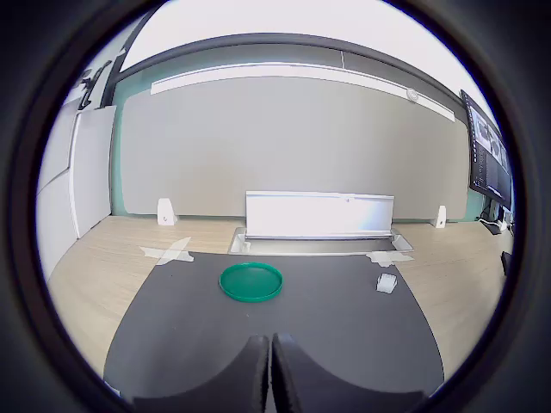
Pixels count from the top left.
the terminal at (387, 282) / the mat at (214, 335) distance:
23.3 cm
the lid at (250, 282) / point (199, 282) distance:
7.4 cm
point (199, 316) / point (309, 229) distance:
30.0 cm
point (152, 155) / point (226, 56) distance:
29.2 cm
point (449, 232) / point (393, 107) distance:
34.7 cm
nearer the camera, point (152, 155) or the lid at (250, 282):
the lid at (250, 282)
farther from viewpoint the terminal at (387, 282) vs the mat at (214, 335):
the terminal
